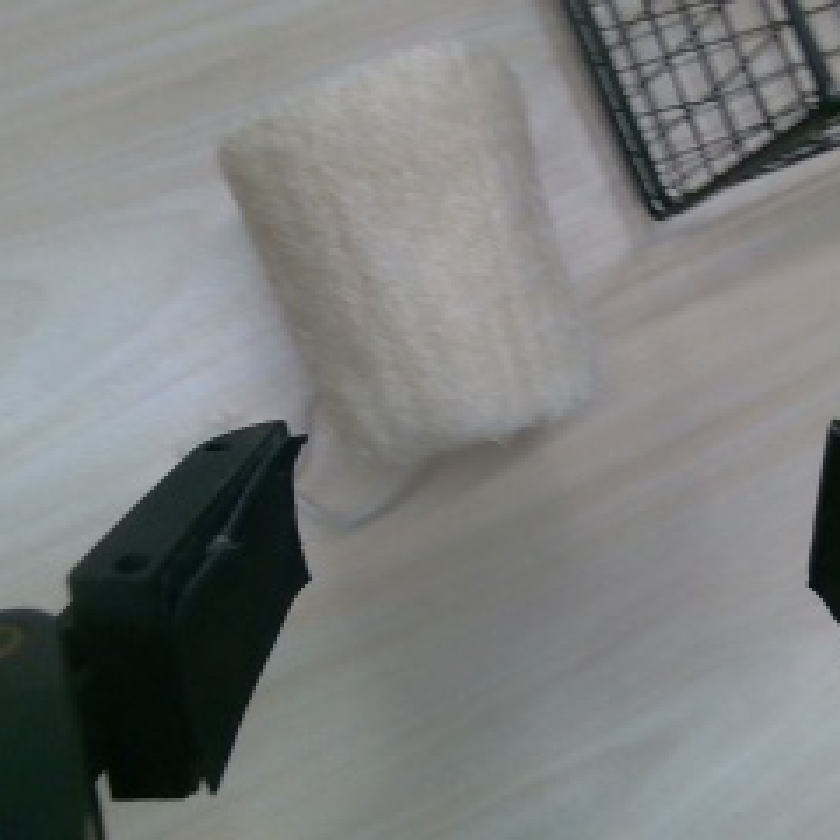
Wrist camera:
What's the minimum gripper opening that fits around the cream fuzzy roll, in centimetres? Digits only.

5.4

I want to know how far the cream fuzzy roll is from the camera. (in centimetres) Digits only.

13.9

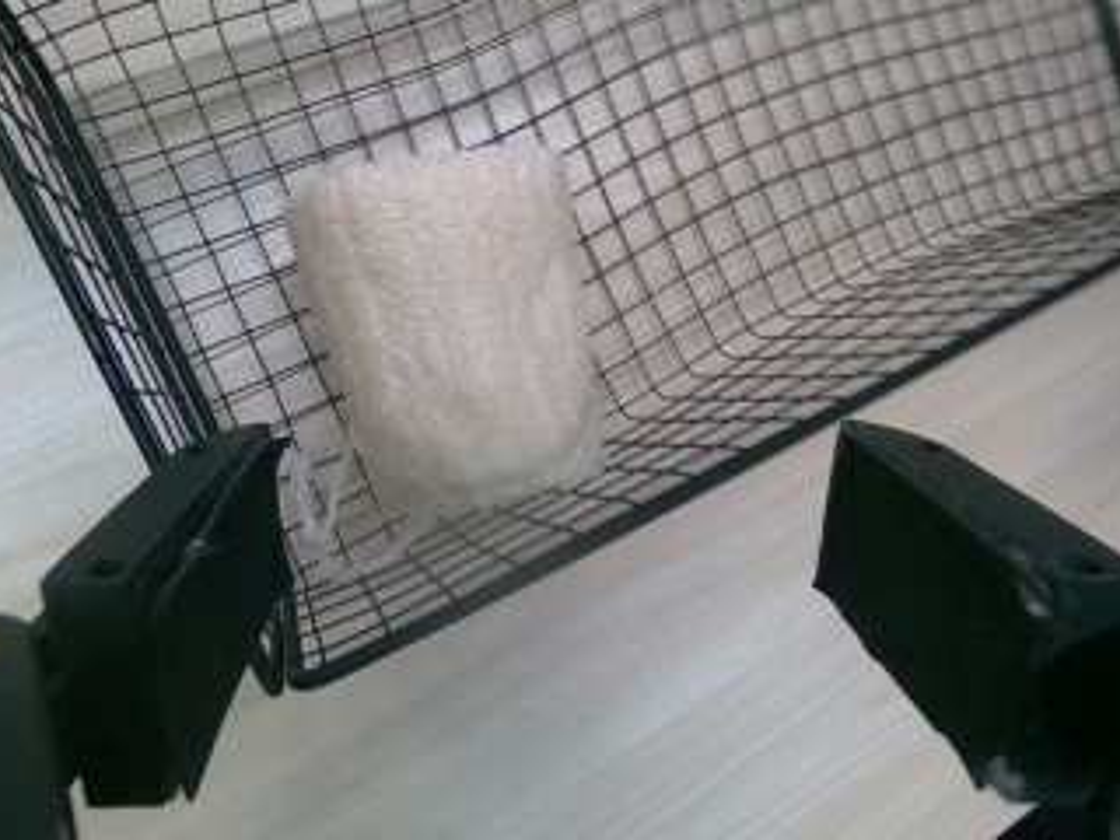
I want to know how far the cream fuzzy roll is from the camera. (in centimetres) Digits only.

15.0

